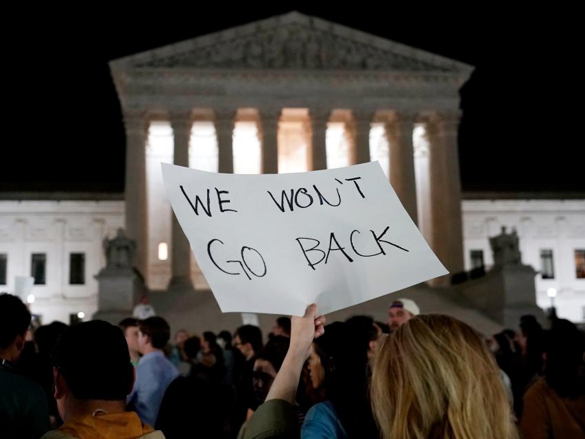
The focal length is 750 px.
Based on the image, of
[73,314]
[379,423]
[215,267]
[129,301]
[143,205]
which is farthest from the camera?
[73,314]

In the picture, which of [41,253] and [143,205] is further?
[41,253]

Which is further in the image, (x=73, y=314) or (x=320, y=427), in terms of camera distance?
(x=73, y=314)

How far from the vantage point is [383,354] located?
9.92ft

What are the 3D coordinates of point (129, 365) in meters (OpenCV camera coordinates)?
(-0.78, 0.69, 3.59)

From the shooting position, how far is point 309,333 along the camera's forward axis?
3.60 metres

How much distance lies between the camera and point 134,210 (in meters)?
44.4

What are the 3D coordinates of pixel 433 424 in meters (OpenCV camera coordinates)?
(0.53, 0.77, 2.82)

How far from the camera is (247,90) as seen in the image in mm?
46333

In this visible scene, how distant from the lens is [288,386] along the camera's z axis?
3.42 meters

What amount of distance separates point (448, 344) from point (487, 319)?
3398cm

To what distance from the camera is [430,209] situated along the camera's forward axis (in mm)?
49002

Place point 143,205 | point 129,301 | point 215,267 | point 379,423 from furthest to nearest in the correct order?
point 143,205 → point 129,301 → point 215,267 → point 379,423

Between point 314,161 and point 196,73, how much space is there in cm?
898

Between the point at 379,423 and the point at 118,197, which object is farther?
the point at 118,197

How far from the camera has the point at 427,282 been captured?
46.1m

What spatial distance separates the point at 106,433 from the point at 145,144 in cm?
4354

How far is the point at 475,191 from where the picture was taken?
62.0m

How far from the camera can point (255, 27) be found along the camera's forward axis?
152ft

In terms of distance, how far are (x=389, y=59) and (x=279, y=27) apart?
23.7ft

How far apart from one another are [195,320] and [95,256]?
86.8ft

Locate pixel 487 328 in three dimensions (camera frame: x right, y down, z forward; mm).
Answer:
(8808, 4946, 34003)

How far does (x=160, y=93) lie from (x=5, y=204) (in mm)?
20157
